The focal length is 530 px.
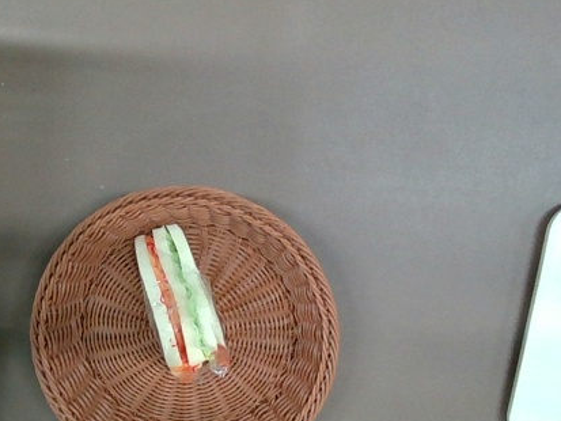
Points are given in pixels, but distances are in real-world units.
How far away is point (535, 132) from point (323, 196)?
0.22 m

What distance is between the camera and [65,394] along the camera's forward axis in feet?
1.59

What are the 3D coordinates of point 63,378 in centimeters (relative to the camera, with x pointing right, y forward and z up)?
(-21.4, 49.0, -16.5)

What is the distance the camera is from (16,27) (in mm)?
513

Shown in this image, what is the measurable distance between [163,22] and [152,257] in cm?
23.0

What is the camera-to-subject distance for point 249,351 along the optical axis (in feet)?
1.74

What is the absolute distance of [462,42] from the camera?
1.798 feet

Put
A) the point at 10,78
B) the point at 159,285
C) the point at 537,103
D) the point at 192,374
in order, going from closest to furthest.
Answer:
the point at 192,374, the point at 159,285, the point at 10,78, the point at 537,103

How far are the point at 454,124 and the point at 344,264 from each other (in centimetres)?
17.7

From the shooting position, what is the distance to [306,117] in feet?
1.77

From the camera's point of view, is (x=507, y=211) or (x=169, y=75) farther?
(x=507, y=211)

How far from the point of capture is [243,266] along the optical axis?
20.68 inches

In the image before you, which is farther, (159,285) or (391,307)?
(391,307)

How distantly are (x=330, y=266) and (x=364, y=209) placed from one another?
0.07 m

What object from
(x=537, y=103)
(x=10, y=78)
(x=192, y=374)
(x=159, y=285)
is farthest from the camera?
(x=537, y=103)

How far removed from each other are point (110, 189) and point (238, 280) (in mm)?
159

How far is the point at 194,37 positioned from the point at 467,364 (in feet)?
1.45

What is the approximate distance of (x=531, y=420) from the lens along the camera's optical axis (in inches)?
22.58

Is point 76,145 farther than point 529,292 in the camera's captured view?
No

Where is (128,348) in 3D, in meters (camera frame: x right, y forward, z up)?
(-0.156, 0.520, -0.141)

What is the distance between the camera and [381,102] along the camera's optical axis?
54.5 cm

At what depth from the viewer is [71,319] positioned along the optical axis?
1.659ft

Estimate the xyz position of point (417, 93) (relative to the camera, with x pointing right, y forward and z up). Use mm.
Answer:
(135, 547, 115)
